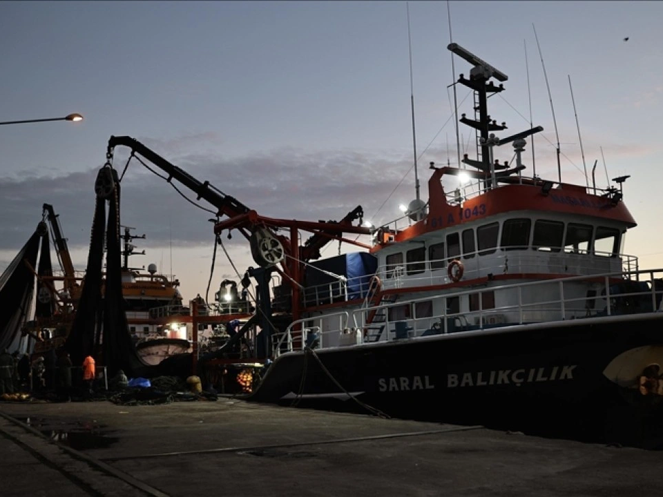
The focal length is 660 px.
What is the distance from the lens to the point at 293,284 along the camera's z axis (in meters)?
23.3

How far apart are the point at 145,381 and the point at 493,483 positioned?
717 inches

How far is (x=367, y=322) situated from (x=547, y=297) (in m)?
5.12

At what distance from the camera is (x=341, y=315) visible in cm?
2062

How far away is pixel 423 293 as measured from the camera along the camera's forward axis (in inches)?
678

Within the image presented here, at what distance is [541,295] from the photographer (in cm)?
1507

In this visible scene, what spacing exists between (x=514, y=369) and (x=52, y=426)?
8.74 meters

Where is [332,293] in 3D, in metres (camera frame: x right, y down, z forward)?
(0.04, 1.58, 23.03)

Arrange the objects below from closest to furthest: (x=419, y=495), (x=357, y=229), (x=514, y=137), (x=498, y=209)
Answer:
(x=419, y=495) → (x=498, y=209) → (x=514, y=137) → (x=357, y=229)

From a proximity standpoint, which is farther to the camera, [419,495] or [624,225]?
[624,225]

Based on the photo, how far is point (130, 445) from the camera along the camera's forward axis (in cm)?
945

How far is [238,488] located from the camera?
21.2ft

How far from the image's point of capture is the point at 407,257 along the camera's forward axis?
62.6 ft

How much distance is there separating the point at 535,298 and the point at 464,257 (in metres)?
2.35

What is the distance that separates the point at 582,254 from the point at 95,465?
12807 mm

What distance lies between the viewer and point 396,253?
19472mm

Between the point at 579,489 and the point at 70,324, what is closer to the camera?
the point at 579,489

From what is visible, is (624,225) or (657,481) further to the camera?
(624,225)

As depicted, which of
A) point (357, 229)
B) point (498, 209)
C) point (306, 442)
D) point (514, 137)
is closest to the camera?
point (306, 442)

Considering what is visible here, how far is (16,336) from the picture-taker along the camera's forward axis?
120 feet

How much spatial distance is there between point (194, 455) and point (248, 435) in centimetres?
221

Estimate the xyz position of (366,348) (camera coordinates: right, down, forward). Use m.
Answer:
(0.82, 2.34, 15.37)

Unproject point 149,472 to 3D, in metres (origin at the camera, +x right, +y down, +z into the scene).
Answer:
(-1.99, 2.45, 7.26)
